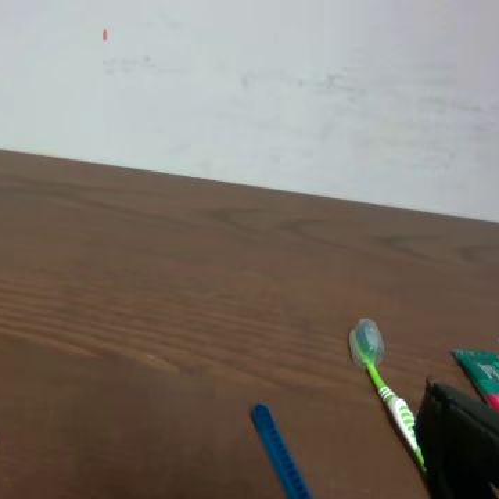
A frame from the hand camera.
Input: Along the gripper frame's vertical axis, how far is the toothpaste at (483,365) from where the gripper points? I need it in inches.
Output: The gripper's vertical error to the toothpaste at (483,365), expressed in its own frame, is 6.2 in down.
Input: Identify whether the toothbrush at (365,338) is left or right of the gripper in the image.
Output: To center on the toothbrush at (365,338), the arm must translate right.
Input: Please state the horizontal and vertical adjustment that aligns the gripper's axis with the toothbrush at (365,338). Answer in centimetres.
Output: To line the gripper up with the toothbrush at (365,338) in its own frame, it should move 13.0 cm right and 13.9 cm down.
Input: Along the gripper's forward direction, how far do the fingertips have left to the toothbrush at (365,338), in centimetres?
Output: Measured along the approach axis, the fingertips are short of the toothbrush at (365,338) by 20.7 cm.
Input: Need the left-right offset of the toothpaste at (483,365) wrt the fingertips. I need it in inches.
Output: Centering the tool tip on the toothpaste at (483,365) calls for a sideways translation of 8.7 in right.
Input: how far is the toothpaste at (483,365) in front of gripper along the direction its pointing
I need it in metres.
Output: Projected onto the approach axis, the distance from the fingertips to the toothpaste at (483,365) comes to 0.198 m.
